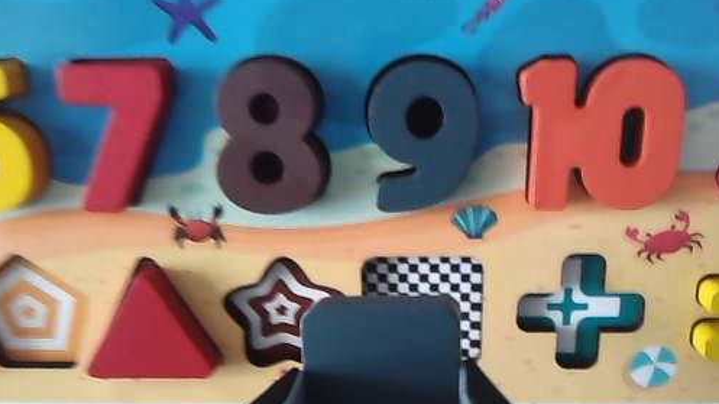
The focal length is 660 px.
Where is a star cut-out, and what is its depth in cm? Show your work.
Location: (269, 306)
Opposite edges: (246, 353), (301, 270)
Span in the image = √((301 - 246)² + (353 - 270)²) = 100 px
Physical span ≈ 3.2 cm
Distance from the camera = focal length × physical span / span in the image = 660 × 3.2 / 100 = 21.1 cm
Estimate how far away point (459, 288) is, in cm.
19.4
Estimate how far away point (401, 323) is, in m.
0.115
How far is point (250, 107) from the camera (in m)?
0.171
